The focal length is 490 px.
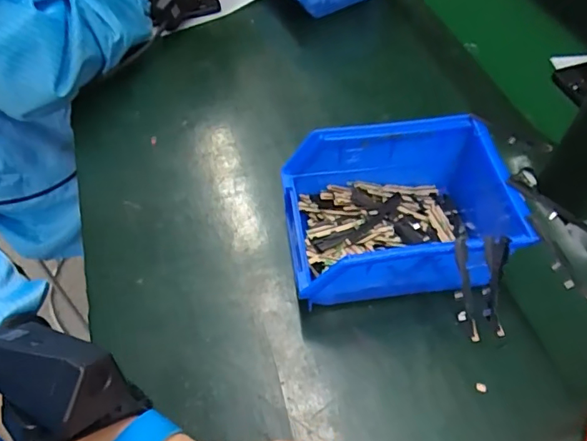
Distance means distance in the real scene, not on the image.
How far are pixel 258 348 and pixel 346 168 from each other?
140 mm

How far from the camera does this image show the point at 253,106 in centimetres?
46.7

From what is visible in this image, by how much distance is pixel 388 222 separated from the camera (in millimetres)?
347

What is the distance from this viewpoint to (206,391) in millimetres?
303

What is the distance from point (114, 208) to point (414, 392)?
26.0 cm

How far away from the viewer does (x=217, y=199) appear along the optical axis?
15.31 inches

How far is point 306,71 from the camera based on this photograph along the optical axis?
48.7cm

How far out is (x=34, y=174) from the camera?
2.012 feet

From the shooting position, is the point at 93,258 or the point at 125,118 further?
the point at 125,118

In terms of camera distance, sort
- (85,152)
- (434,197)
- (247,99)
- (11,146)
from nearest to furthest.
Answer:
(434,197), (85,152), (247,99), (11,146)

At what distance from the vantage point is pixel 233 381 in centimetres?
30.6

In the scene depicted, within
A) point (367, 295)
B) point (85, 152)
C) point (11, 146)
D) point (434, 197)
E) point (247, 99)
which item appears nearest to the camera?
point (367, 295)

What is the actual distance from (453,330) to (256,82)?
305 millimetres

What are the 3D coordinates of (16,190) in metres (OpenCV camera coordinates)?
(-0.354, -0.039, 0.620)

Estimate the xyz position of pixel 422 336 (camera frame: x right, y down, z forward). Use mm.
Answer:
(85, 76, 321)

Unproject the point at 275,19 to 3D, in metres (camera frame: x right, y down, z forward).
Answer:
(-0.021, -0.223, 0.541)

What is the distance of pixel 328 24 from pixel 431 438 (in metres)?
0.43

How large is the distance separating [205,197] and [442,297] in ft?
0.64

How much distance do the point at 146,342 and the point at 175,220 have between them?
0.334 ft

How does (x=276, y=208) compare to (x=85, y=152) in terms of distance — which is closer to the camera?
(x=276, y=208)

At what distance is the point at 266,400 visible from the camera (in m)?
0.30

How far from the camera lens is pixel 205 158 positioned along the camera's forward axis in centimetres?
41.5

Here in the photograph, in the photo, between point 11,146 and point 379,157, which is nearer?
point 379,157
